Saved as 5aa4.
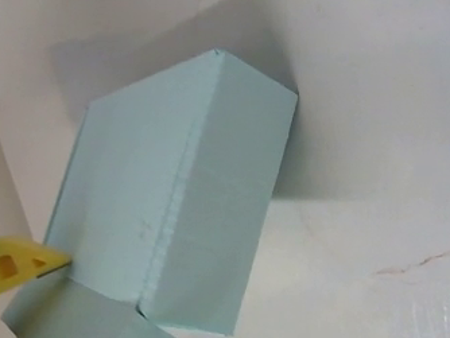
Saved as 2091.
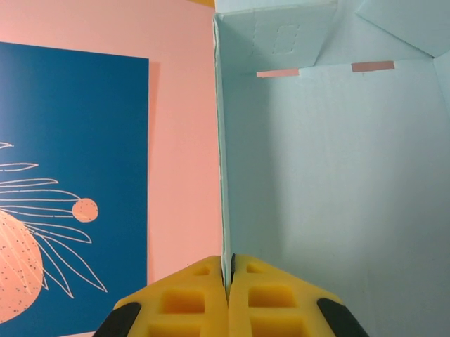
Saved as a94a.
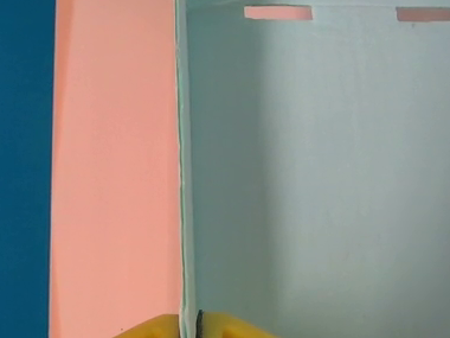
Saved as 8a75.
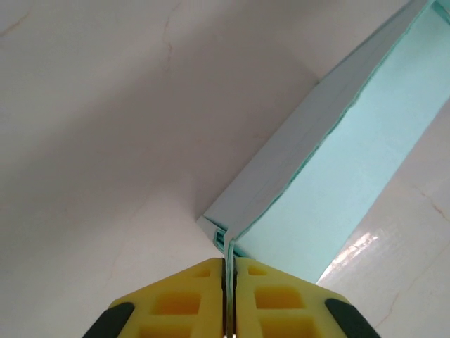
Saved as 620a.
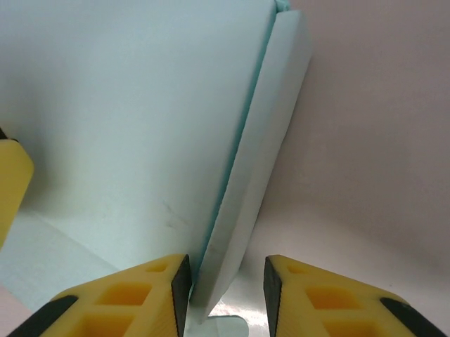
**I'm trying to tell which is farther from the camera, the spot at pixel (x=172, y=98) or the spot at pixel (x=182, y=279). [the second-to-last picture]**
Looks like the spot at pixel (x=172, y=98).

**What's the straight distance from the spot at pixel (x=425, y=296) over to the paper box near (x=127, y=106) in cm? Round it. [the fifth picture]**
~13 cm

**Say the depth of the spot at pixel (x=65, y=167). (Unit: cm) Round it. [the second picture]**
Around 40 cm.

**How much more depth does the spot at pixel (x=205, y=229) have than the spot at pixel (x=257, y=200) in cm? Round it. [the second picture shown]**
Around 35 cm, I think.

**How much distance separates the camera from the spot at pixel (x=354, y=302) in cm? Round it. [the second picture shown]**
11 cm.

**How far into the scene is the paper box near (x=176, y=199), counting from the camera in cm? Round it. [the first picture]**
About 19 cm.

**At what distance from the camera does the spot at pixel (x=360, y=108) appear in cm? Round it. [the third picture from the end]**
It's roughly 14 cm from the lens.

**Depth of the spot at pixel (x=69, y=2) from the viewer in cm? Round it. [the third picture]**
Somewhere near 41 cm.

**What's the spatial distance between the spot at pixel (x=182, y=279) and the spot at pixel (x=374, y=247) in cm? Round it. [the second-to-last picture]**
Estimated: 20 cm.

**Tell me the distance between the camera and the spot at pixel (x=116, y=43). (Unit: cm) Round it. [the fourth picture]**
Roughly 21 cm from the viewpoint.

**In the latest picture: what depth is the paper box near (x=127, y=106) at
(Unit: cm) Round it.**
The camera is 10 cm from the paper box near (x=127, y=106).

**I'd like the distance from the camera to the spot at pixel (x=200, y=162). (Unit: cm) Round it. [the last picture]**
I'd say 9 cm.

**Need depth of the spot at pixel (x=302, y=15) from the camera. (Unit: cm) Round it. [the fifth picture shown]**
It's 7 cm away.

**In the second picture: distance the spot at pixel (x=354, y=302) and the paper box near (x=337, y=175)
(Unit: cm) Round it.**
Around 5 cm.

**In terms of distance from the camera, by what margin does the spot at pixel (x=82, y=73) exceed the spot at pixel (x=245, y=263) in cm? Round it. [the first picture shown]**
19 cm behind.

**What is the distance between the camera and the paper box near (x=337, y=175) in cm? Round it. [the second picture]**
It's about 11 cm away.

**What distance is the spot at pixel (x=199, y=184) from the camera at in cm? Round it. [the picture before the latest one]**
Estimated at 21 cm.

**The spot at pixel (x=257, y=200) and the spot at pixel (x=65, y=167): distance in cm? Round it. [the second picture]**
Approximately 37 cm.

